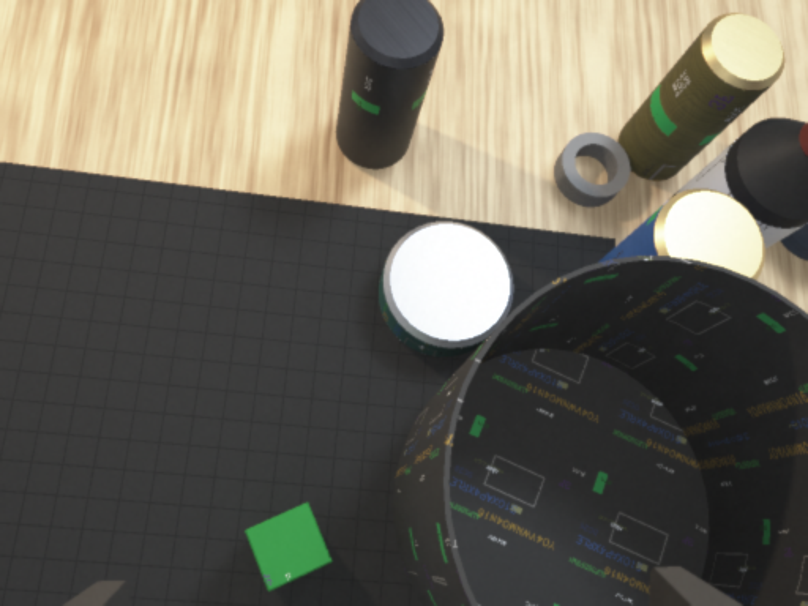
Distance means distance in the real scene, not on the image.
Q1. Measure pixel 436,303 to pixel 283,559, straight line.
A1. 18.4cm

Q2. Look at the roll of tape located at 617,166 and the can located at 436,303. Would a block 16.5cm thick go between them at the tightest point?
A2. No

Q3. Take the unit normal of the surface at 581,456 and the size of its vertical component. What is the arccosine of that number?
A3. 0 degrees

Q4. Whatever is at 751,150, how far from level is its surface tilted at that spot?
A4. 54 degrees

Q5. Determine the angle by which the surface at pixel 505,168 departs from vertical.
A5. 90 degrees

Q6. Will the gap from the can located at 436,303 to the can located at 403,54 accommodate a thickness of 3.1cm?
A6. Yes

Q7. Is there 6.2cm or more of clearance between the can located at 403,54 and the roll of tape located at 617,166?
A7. Yes

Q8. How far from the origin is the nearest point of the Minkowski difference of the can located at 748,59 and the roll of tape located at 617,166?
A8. 0.4cm

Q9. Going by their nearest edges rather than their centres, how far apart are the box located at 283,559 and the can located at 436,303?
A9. 12.2cm

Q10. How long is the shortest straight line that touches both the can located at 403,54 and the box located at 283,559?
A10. 23.3cm

